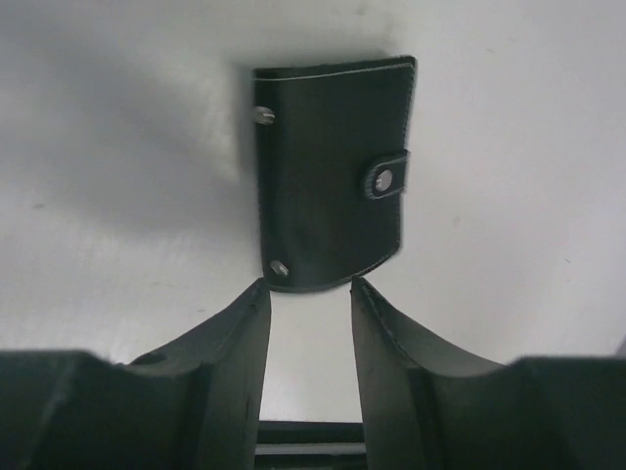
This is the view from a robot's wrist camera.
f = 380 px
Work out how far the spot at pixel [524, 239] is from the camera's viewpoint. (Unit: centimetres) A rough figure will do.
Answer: 33 centimetres
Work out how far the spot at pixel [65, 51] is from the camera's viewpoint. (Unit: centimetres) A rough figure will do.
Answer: 14 centimetres
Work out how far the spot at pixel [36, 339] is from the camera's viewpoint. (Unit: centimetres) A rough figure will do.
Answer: 17 centimetres
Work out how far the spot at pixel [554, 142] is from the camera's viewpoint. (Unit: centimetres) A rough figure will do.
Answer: 30 centimetres
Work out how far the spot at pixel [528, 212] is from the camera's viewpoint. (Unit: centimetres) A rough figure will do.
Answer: 31 centimetres
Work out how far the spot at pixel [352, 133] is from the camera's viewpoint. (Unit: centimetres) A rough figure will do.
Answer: 18 centimetres
